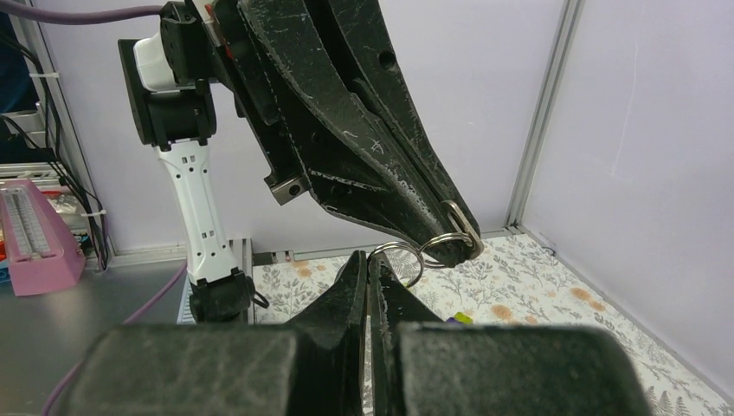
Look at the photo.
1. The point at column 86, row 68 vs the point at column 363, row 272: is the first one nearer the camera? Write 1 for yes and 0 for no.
0
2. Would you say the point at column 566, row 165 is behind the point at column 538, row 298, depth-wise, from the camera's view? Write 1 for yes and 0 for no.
1
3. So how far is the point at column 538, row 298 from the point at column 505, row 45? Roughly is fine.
Best guess: 56 cm.
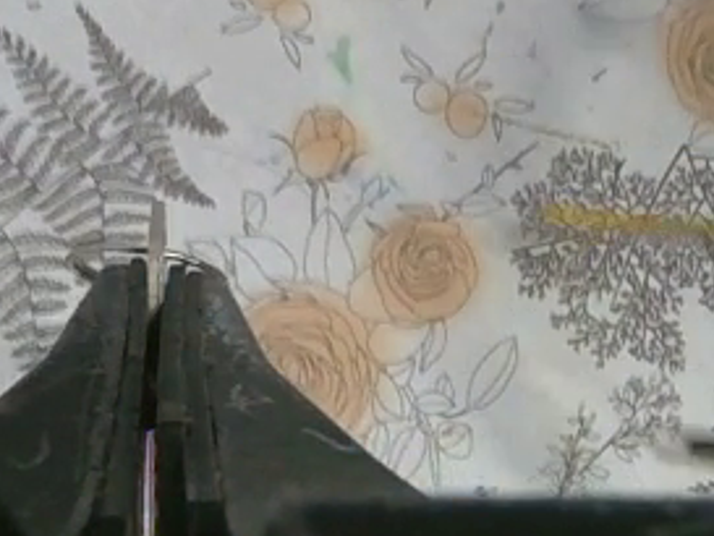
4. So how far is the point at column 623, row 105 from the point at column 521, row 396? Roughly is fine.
Best guess: 8 cm.
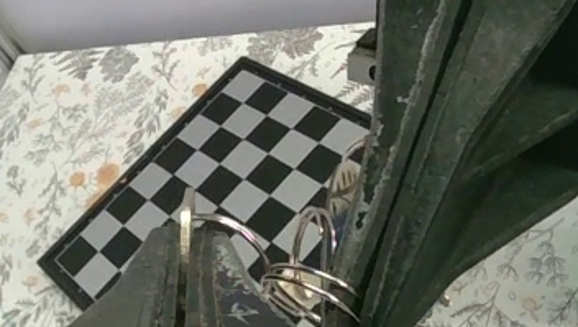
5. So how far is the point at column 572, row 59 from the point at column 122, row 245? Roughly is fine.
Best guess: 57 cm.
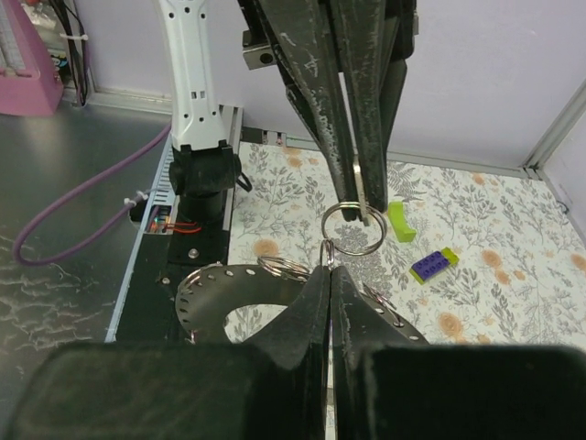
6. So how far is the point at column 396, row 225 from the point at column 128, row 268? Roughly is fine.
Best guess: 43 cm.
